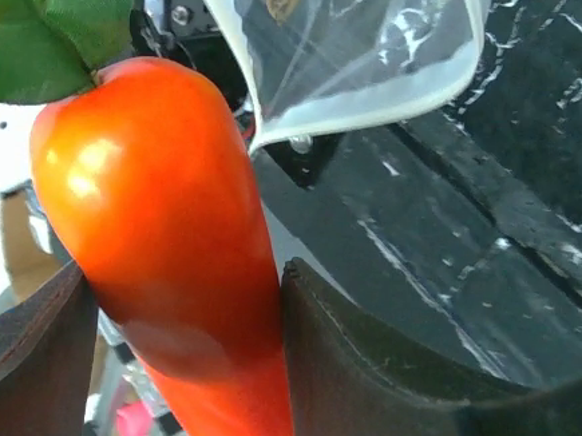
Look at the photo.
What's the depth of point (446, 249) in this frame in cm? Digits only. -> 36
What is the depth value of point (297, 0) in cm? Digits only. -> 37
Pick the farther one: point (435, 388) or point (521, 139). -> point (521, 139)
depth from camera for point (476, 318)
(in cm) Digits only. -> 36
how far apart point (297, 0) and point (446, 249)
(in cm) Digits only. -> 18
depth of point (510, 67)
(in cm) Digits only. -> 29
